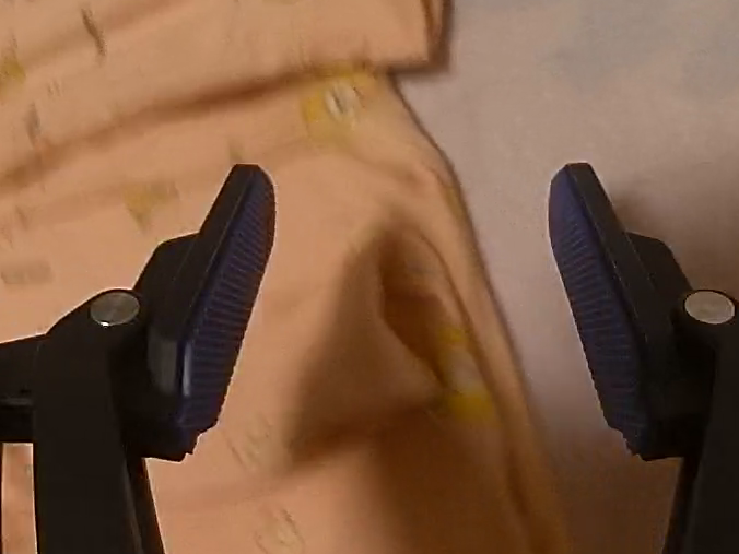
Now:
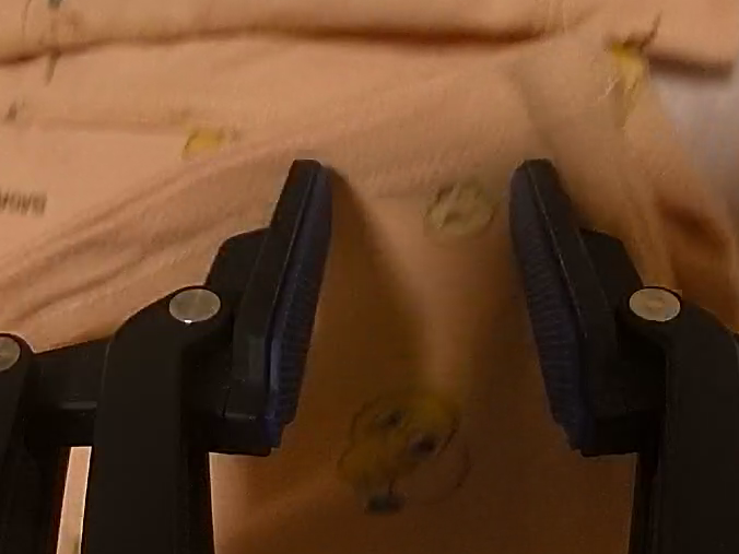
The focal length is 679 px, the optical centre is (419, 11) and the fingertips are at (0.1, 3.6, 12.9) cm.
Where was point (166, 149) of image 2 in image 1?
[116, 210]
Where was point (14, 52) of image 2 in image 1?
[12, 170]
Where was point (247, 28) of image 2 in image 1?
[149, 117]
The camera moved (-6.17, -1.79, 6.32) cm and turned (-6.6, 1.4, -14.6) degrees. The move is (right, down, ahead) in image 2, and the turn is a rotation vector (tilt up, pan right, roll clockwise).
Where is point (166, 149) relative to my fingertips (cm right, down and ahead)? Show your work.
In image 1: (116, 210)
Lens distortion: too large to triangulate
Depth by eye ≈ 15.5 cm
Right of the camera ≈ -6.2 cm
Down from the camera ≈ 3.4 cm
From the fingertips = (right, down, depth) − fingertips = (-6.2, 3.4, 15.5) − (0.1, 3.6, 12.9) = (-6.3, -0.2, 2.6) cm
If I closed now, would that point be between the fingertips? no
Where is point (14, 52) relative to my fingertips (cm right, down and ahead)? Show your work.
In image 1: (12, 170)
Lens distortion: too large to triangulate
Depth by eye ≈ 17.9 cm
Right of the camera ≈ -12.2 cm
Down from the camera ≈ 1.3 cm
From the fingertips = (right, down, depth) − fingertips = (-12.2, 1.3, 17.9) − (0.1, 3.6, 12.9) = (-12.3, -2.3, 5.0) cm
If I closed now, would that point be between the fingertips? no
